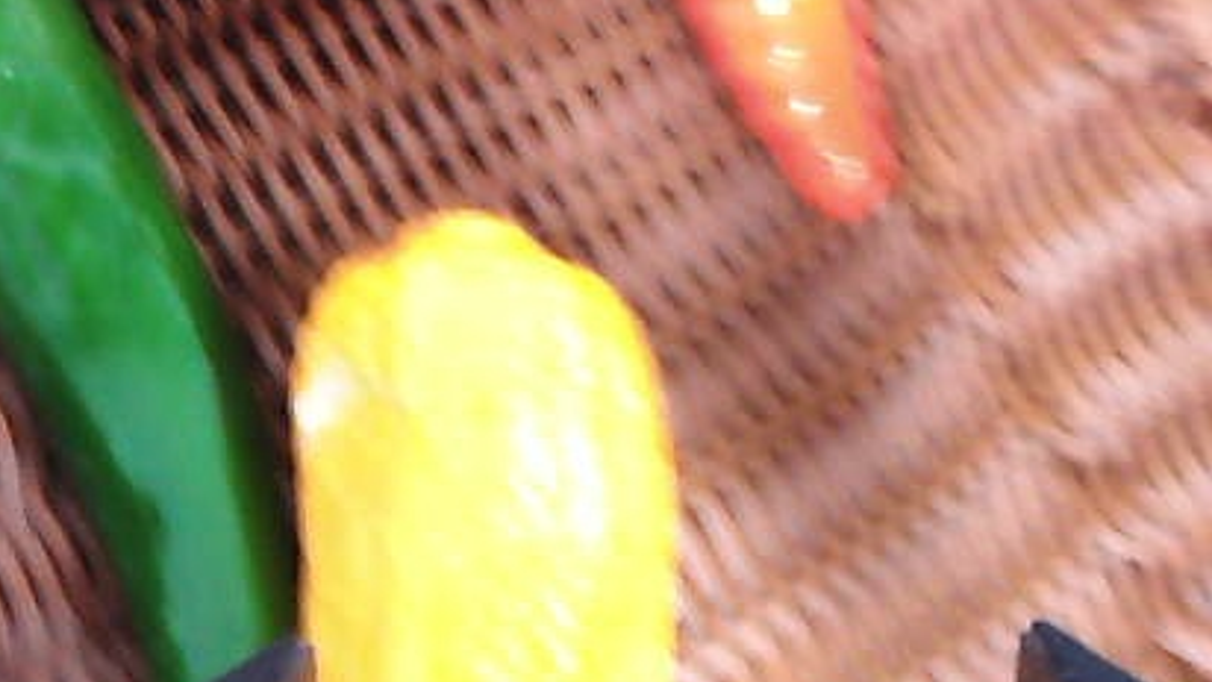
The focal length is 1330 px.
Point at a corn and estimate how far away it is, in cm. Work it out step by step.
Location: (489, 607)
Opposite edges: (304, 629), (675, 629)
Apparent span = 675 − 304 = 371 px
True span ≈ 4.7 cm
Distance from the camera = focal length × true span ÷ apparent span = 1330 × 4.7 ÷ 371 = 16.8 cm
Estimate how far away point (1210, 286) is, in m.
0.19
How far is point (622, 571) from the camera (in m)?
0.17
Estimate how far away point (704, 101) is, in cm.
22.7
